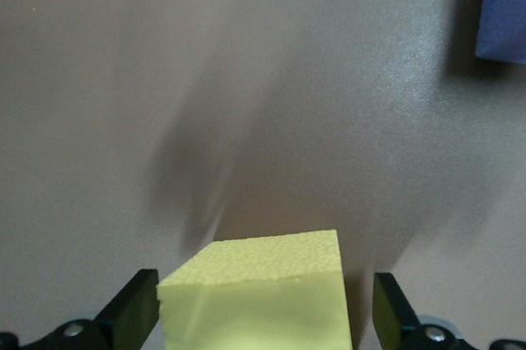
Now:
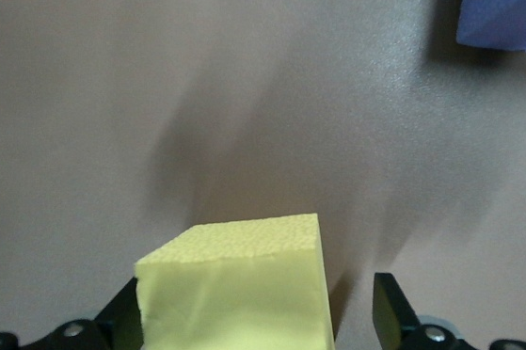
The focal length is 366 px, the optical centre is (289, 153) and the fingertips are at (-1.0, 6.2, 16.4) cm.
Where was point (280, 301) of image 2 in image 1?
[304, 321]
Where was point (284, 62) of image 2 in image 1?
[301, 77]
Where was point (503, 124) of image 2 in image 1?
[525, 139]
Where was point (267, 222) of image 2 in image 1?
[286, 239]
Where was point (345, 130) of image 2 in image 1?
[364, 145]
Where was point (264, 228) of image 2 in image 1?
[284, 245]
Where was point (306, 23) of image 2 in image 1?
[323, 38]
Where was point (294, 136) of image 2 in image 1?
[311, 152]
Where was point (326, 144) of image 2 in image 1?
[345, 159]
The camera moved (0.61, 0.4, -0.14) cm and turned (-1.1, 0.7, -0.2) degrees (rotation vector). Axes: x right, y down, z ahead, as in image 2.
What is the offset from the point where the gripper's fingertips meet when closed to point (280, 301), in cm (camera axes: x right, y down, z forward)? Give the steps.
Match in image 1: (304, 321)
Lens distortion: small
Without the rotation = (304, 321) rotated by (1.1, -0.7, 0.2) degrees = (299, 313)
Parallax in x = 299 − 280 = 19 px
Pixels from centre = 299 − 289 = 10 px
Depth = (focal length × move right − pixels from centre × move ahead) / parallax = (366 × 0.61 − 10 × (-0.14)) / 19 = (223.26 − (-1.4)) / 19 = 224.66 / 19 = 11.8 cm
Right of the camera = (x − centre x) × depth / focal length = (280 − 289) × 11.8 / 366 = -0.3 cm
Down from the camera = (y − centre y) × depth / focal length = (301 − 153) × 11.8 / 366 = 4.8 cm
From the fingertips = (right, down, depth) − fingertips = (-0.3, 4.8, 11.8) − (-1.0, 6.2, 16.4) = (0.7, -1.4, -4.6) cm
Between the fingers? no
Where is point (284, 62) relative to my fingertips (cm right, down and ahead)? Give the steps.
Match in image 1: (301, 77)
Lens distortion: small
Without the rotation = (301, 77) rotated by (1.1, -0.7, 0.2) degrees = (297, 70)
Parallax in x = 297 − 284 = 13 px
Pixels from centre = 297 − 289 = 8 px
Depth = (focal length × move right − pixels from centre × move ahead) / parallax = (366 × 0.61 − 8 × (-0.14)) / 13 = (223.26 − (-1.12)) / 13 = 224.38 / 13 = 17.3 cm
Right of the camera = (x − centre x) × depth / focal length = (284 − 289) × 17.3 / 366 = -0.2 cm
Down from the camera = (y − centre y) × depth / focal length = (62 − 153) × 17.3 / 366 = -4.3 cm
From the fingertips = (right, down, depth) − fingertips = (-0.2, -4.3, 17.3) − (-1.0, 6.2, 16.4) = (0.8, -10.5, 0.9) cm
Between the fingers? no
